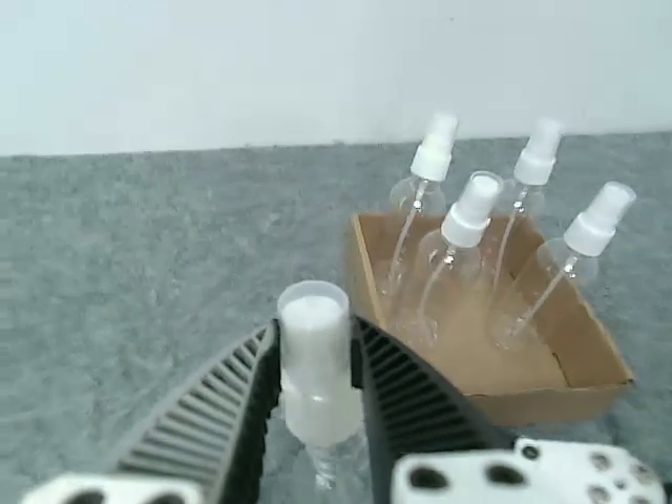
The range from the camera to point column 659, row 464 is 28.1 cm.
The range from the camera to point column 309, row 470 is 25.8 cm.
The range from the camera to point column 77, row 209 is 35.9 cm.
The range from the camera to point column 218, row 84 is 45.4 cm.
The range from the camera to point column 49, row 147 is 43.3 cm.
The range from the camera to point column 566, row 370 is 32.0 cm.
